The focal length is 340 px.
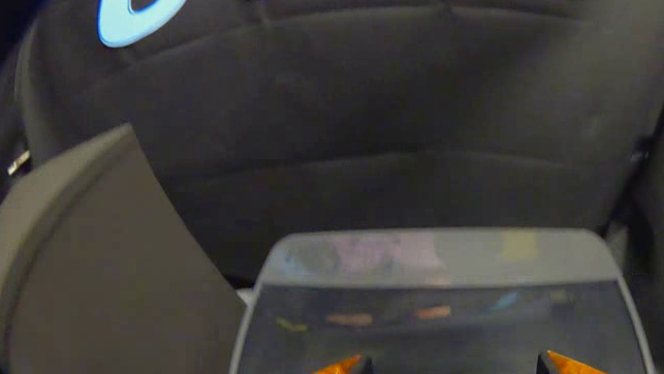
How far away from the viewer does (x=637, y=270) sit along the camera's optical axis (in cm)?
60.5

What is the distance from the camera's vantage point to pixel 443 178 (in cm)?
74.0

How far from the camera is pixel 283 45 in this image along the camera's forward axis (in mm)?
607

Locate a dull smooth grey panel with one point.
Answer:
(100, 300)

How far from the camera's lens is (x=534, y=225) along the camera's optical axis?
0.79 metres

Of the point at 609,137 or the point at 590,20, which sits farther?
the point at 609,137

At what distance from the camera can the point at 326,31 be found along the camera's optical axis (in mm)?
578

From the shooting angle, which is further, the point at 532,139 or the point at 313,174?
the point at 313,174

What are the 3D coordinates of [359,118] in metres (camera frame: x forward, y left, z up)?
(0.682, -0.050, 0.160)

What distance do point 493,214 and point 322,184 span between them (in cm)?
43.5

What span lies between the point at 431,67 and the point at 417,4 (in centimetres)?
14.7

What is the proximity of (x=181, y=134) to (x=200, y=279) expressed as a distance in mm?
566

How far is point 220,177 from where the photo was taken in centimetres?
82.7

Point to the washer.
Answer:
[439,258]

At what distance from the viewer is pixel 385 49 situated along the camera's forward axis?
58.2 cm

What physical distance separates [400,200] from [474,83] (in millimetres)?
361

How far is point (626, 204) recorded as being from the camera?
0.66 metres

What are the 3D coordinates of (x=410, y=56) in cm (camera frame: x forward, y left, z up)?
(58.3, -12.5, 28.3)

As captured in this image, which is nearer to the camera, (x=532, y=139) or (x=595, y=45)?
(x=595, y=45)
